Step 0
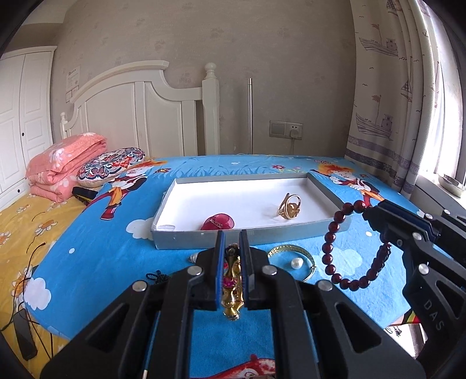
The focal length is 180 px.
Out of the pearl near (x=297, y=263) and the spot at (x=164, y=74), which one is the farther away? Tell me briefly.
Farther: the spot at (x=164, y=74)

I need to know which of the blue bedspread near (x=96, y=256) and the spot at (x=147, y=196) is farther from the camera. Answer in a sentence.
The spot at (x=147, y=196) is deeper.

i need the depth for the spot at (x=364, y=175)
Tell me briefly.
Close to 46.4 cm.

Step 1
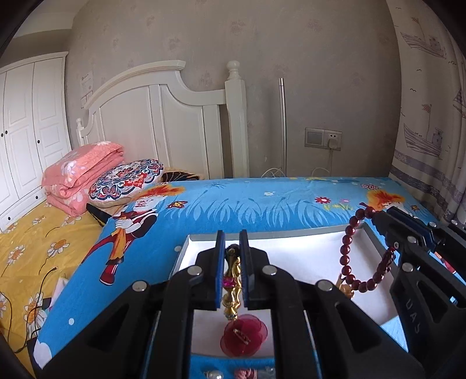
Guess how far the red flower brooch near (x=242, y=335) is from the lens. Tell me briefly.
12.8 cm or so.

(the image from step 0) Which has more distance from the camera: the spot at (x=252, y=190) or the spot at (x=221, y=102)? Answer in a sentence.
It's the spot at (x=221, y=102).

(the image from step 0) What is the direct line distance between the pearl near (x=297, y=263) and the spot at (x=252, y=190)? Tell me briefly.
19.2 cm or so.

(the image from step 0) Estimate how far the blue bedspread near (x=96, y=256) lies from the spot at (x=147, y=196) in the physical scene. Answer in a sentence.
My estimate is 18.1 cm.

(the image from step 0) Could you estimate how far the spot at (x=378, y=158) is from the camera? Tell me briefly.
Looks like 51.4 cm.

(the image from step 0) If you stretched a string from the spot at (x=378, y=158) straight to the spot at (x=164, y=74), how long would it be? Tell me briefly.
114.0 cm or so.

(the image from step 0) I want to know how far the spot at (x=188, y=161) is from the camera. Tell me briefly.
About 52.5 cm.

